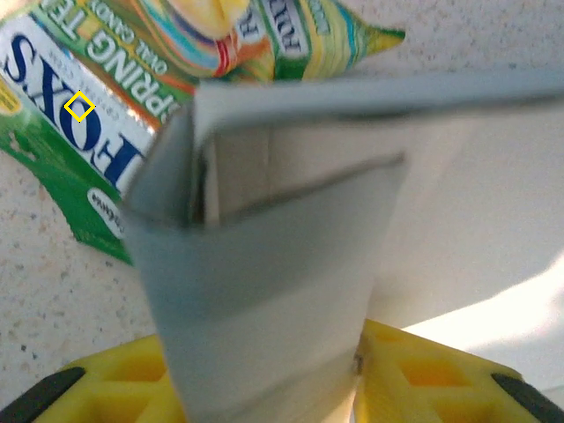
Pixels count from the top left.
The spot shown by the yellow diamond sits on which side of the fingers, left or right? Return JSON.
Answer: {"estimate": "left"}
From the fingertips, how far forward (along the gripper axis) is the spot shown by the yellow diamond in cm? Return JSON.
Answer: {"estimate_cm": 6.6}
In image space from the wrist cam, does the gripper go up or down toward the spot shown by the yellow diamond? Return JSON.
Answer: {"estimate": "up"}
